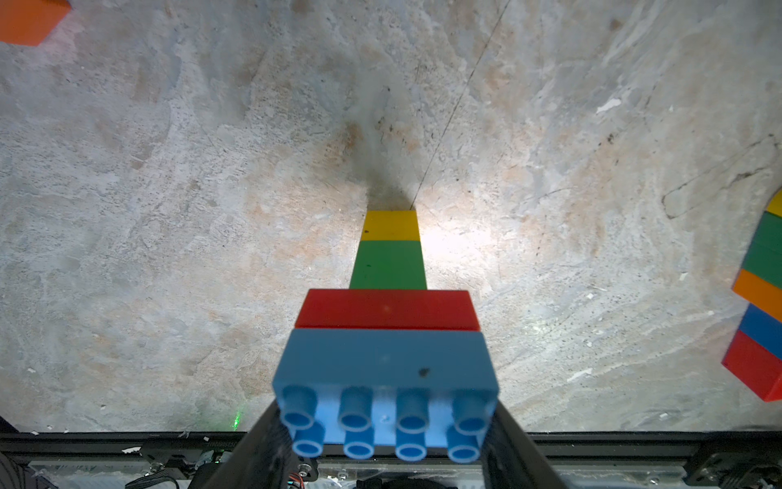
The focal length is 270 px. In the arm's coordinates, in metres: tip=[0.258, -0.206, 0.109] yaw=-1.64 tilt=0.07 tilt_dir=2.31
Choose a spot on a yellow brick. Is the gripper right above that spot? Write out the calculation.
Yellow brick: pixel (387, 225)
Going straight down, the gripper lands at: (386, 405)
Gap right in the picture ≈ -0.004 m
Gap up in the picture ≈ 0.024 m
Picture right, in the arm's axes = (cos(yaw), sin(yaw)) = (cos(-1.64), sin(-1.64)) = (-0.069, -0.998)
Picture up, in the arm's axes = (-sin(yaw), cos(yaw)) = (0.998, -0.069)
Move = gap right · picture right + gap up · picture up = -0.004 · (-0.069, -0.998) + 0.024 · (0.998, -0.069) = (0.024, 0.002) m
New position = tip + move = (0.258, -0.206) + (0.024, 0.002) = (0.282, -0.204) m
Length of the move = √(0.024² + 0.002²) = 0.024 m
Lined up (within 0.02 m)? 0.024 ≥ 0.02, so no
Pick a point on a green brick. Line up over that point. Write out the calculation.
Green brick: pixel (389, 262)
Going straight down, the gripper lands at: (386, 405)
Gap right in the picture ≈ -0.001 m
Gap up in the picture ≈ 0.021 m
Picture right, in the arm's axes = (cos(yaw), sin(yaw)) = (cos(-1.64), sin(-1.64)) = (-0.069, -0.998)
Picture up, in the arm's axes = (-sin(yaw), cos(yaw)) = (0.998, -0.069)
Move = gap right · picture right + gap up · picture up = -0.001 · (-0.069, -0.998) + 0.021 · (0.998, -0.069) = (0.021, 0.000) m
New position = tip + move = (0.258, -0.206) + (0.021, 0.000) = (0.279, -0.206) m
Length of the move = √(0.021² + 0.000²) = 0.021 m
Already lined up (within 0.02 m)? 0.021 ≥ 0.02, so no
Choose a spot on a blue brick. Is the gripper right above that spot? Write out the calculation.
Blue brick: pixel (351, 377)
Going straight down, the gripper lands at: (386, 405)
Gap right in the picture ≈ -0.010 m
Gap up in the picture ≈ 0.023 m
Picture right, in the arm's axes = (cos(yaw), sin(yaw)) = (cos(-1.64), sin(-1.64)) = (-0.069, -0.998)
Picture up, in the arm's axes = (-sin(yaw), cos(yaw)) = (0.998, -0.069)
Move = gap right · picture right + gap up · picture up = -0.010 · (-0.069, -0.998) + 0.023 · (0.998, -0.069) = (0.024, 0.008) m
New position = tip + move = (0.258, -0.206) + (0.024, 0.008) = (0.282, -0.198) m
Length of the move = √(0.024² + 0.008²) = 0.025 m
Lined up (within 0.02 m)? 0.025 ≥ 0.02, so no
